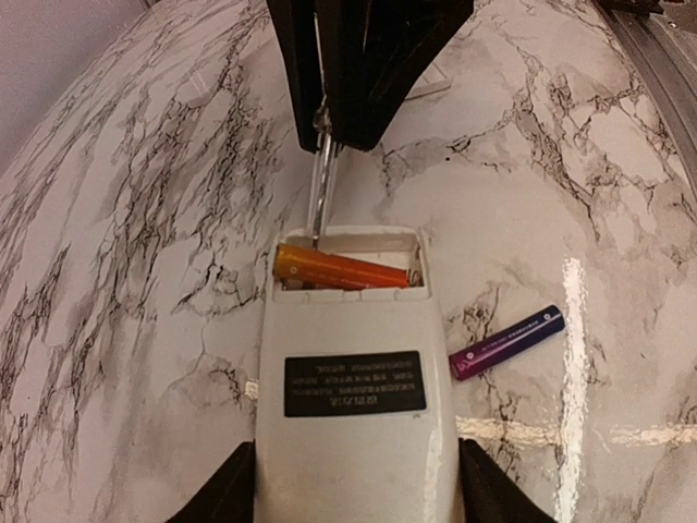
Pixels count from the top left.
Operator: Give me the range from the camera to the remote control at pixel (354, 327). I need it in centimetres. Answer in JSON.
Robot: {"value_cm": 10.2}
Operator: What distance is the table at pixel (142, 218) from the camera at (centimetres)? Answer in JSON.
Robot: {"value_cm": 19.9}
Operator: How far does the dark blue battery at pixel (508, 341) lie from the point of view of this shot (centimetres)? Answer in JSON.
Robot: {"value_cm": 11.5}
